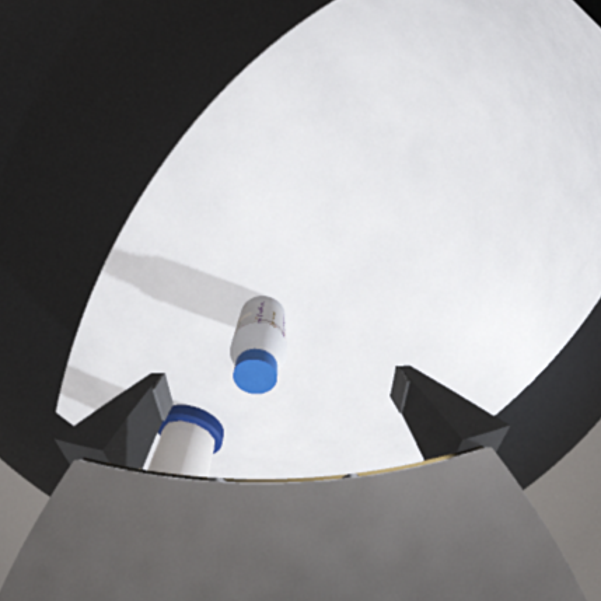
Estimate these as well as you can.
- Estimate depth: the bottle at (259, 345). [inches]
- 7.1 in
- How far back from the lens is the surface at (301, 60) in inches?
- 6.5 in
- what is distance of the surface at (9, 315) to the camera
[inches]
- 32.9 in
